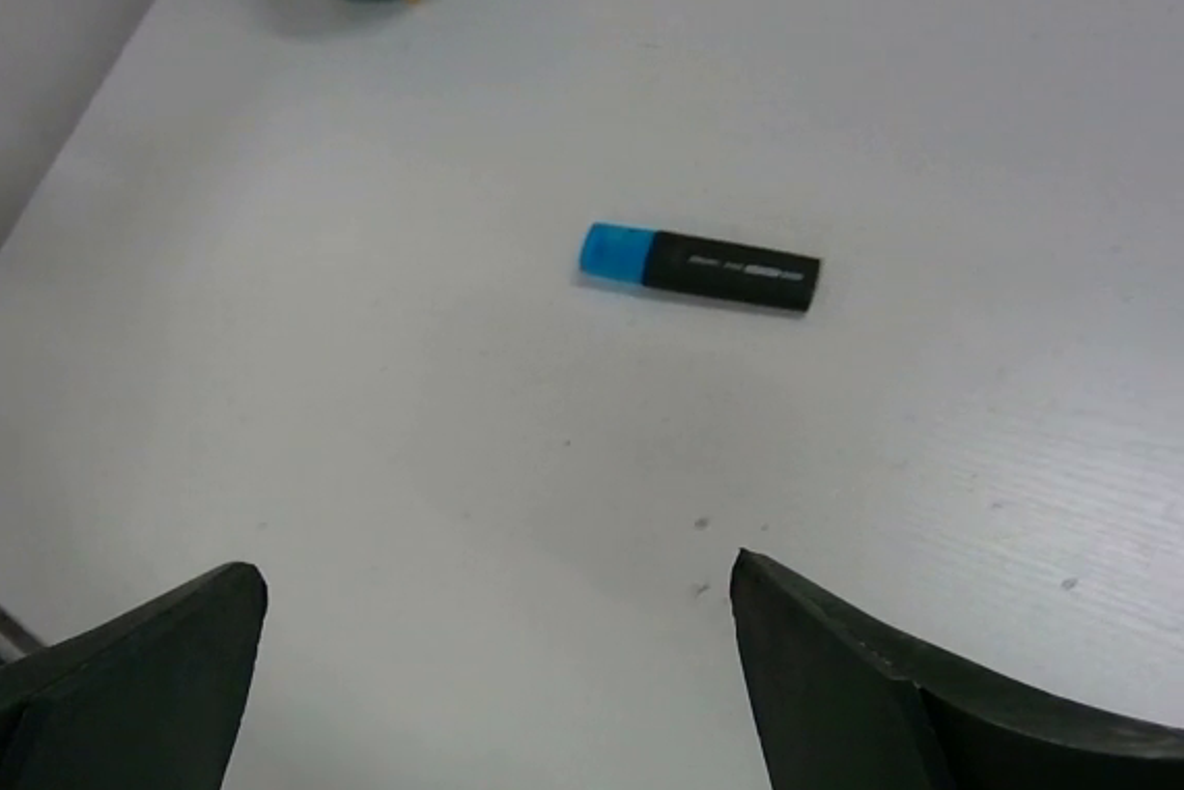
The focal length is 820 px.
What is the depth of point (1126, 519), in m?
0.28
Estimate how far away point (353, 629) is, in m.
0.38
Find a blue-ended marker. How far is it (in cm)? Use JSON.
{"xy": [652, 258], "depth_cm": 36.1}
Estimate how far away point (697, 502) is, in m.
0.34
